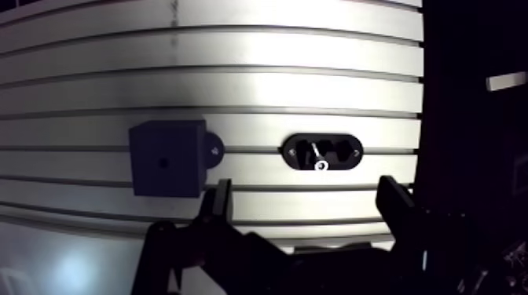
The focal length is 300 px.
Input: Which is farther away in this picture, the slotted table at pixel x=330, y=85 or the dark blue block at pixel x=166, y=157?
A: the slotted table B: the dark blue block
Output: A
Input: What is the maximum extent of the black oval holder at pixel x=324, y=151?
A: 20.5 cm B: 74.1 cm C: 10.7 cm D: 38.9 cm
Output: C
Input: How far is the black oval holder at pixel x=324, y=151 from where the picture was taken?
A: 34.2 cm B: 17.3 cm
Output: A
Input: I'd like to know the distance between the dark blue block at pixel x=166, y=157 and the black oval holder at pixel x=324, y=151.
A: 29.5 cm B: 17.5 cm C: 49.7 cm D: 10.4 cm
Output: B
